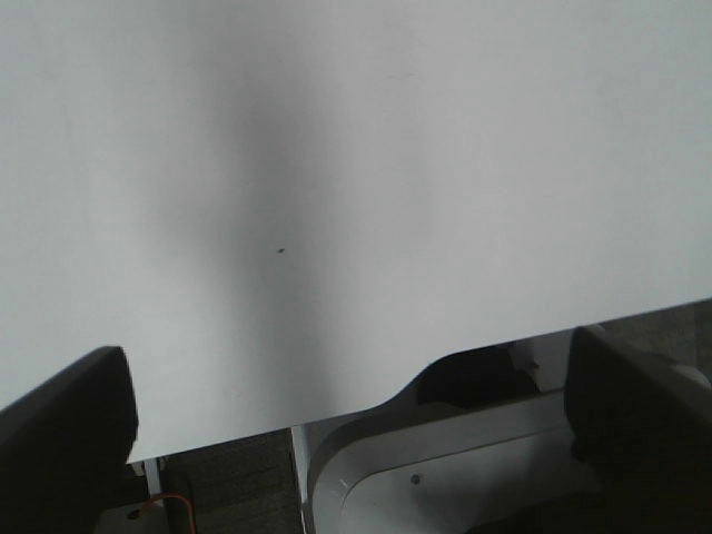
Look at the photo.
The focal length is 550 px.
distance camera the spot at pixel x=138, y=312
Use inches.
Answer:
11.5
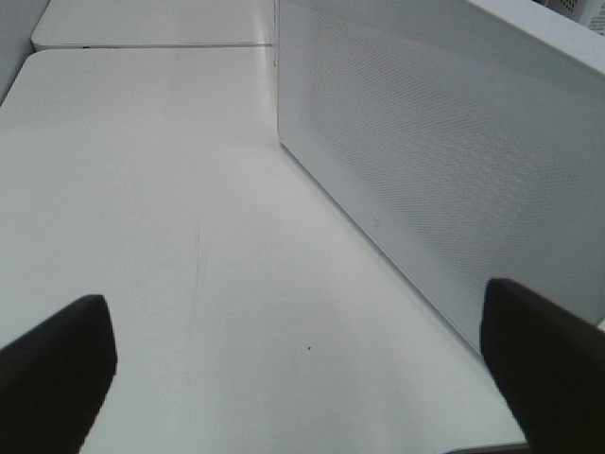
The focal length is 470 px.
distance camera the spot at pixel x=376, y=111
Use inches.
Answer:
14.4
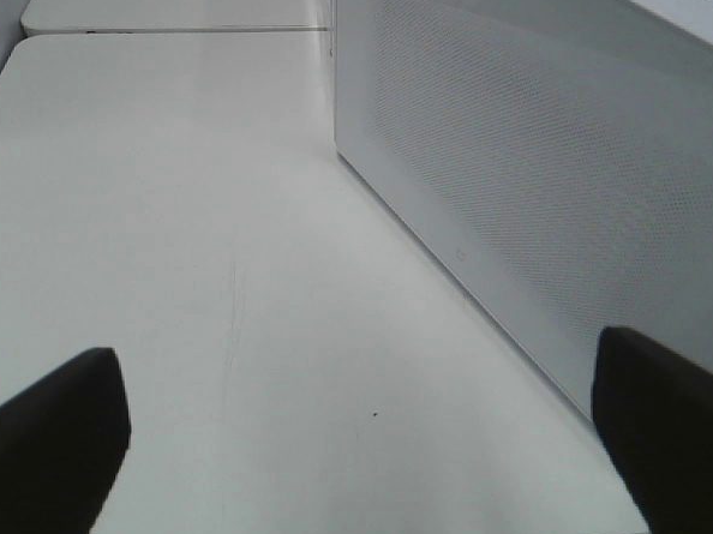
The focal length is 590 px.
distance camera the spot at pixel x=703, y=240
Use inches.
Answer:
10.0
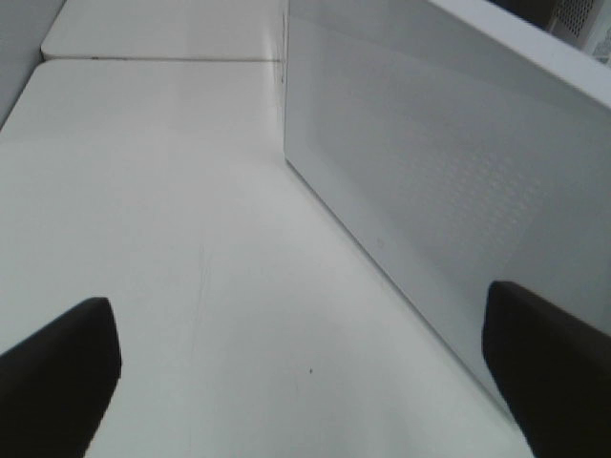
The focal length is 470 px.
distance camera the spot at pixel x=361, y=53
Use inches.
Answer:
14.3
